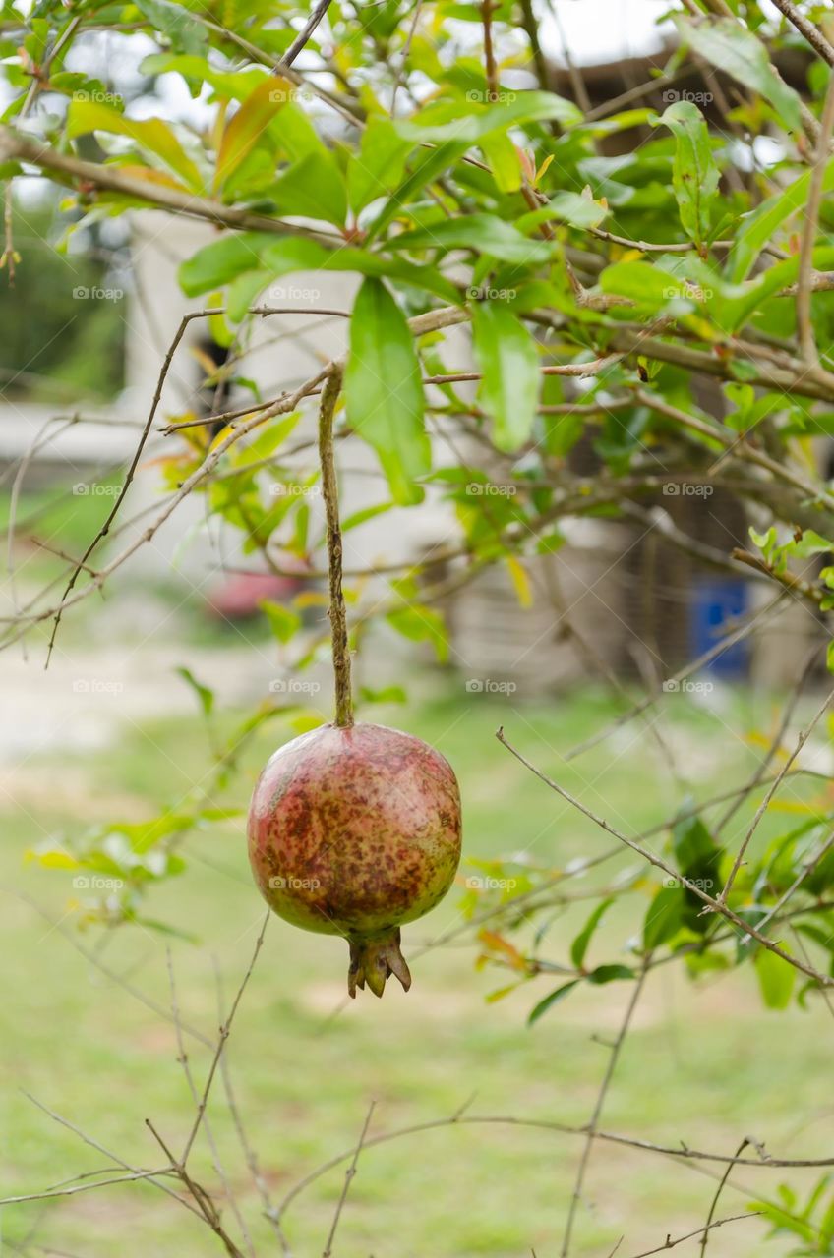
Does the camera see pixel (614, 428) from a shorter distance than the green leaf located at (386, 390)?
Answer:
No.
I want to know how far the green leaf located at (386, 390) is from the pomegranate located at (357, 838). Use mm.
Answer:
152
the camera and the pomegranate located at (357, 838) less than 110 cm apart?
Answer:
Yes.
